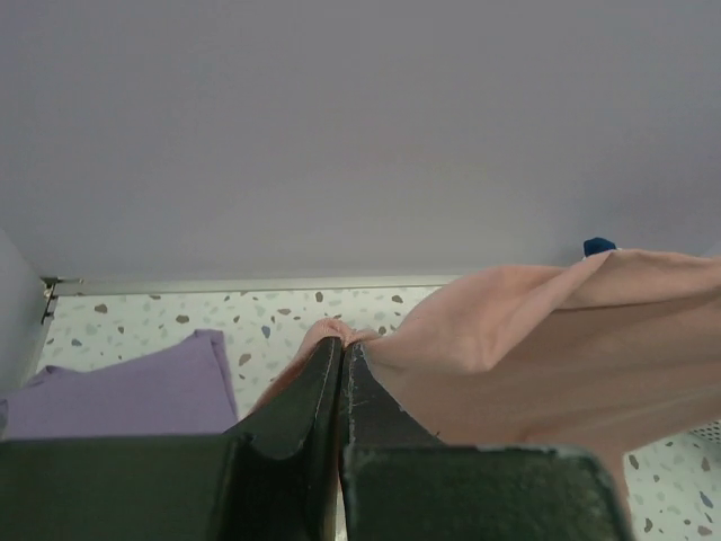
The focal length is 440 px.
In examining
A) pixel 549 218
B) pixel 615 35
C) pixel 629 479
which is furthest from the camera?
pixel 549 218

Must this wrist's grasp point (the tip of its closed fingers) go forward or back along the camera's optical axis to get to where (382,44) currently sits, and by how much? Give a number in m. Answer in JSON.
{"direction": "forward", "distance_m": 0.302}

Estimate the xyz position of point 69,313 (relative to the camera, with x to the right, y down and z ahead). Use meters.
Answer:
(-0.426, 0.057, 0.620)

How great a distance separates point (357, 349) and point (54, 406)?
0.555m

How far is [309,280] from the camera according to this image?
2.372 feet

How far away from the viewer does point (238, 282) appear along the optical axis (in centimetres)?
69.8

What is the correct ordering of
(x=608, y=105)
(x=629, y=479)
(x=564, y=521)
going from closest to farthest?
1. (x=564, y=521)
2. (x=608, y=105)
3. (x=629, y=479)

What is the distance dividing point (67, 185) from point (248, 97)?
0.845ft

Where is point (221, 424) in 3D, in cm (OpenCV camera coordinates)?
(-18.2, 18.6, 54.2)

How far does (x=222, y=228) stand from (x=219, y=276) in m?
0.104

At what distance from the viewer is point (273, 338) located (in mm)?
649

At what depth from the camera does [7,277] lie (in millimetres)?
575

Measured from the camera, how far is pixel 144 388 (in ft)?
1.795

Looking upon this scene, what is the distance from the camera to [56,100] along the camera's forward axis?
0.447 meters

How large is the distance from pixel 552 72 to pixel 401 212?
261mm

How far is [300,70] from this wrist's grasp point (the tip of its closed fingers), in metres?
0.397

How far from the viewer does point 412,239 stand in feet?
2.297

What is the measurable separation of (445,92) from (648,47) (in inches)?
9.32

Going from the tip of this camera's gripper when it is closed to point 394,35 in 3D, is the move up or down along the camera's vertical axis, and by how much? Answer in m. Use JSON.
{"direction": "up", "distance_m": 0.268}

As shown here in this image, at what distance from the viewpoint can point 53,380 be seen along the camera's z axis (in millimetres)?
538

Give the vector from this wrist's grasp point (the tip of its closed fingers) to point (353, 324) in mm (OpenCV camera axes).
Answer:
(-15, 53, 539)

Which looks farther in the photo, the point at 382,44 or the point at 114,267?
the point at 114,267

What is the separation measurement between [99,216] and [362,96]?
0.379 m

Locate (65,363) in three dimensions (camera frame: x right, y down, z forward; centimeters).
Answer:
(-40.2, 11.9, 57.8)

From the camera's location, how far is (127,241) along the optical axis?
618 mm

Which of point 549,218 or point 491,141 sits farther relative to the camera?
point 549,218
